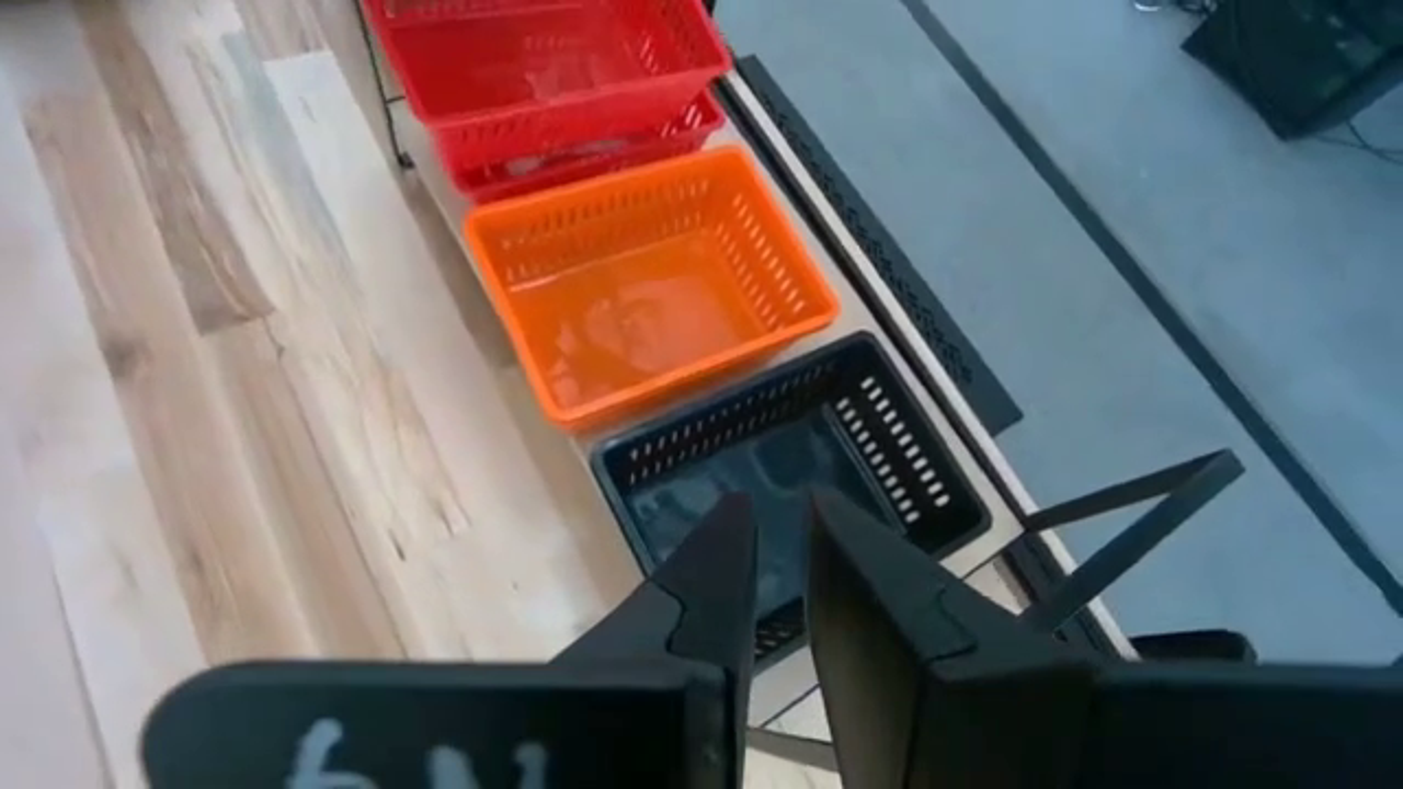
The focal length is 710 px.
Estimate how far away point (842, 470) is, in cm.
38.2
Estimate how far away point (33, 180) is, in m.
0.402
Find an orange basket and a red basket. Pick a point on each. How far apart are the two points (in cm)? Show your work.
Orange basket: pixel (654, 283), depth: about 39.9 cm
Red basket: pixel (498, 183), depth: about 36.5 cm
Difference across the image: about 9.1 cm
Depth difference = 39.9 - 36.5 = 3.4 cm
Total distance = sqrt(difference across the image^2 + depth difference^2) = sqrt(9.1^2 + 3.4^2) = 9.7 cm
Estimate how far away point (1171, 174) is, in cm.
205.2
